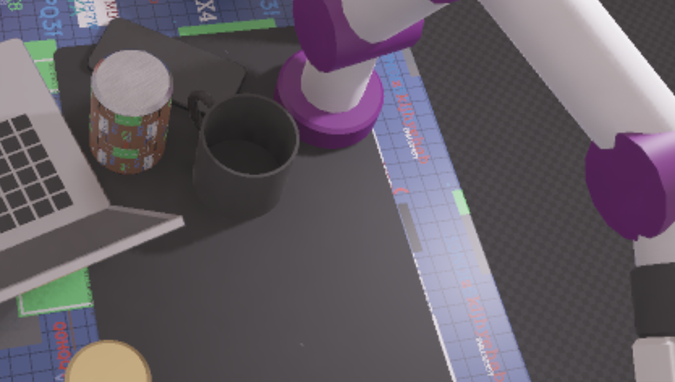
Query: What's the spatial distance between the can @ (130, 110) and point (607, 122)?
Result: 0.406 meters
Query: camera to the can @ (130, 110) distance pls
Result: 0.955 meters
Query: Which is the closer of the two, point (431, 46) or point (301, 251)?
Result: point (301, 251)
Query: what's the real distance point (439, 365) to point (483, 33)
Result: 1.334 meters
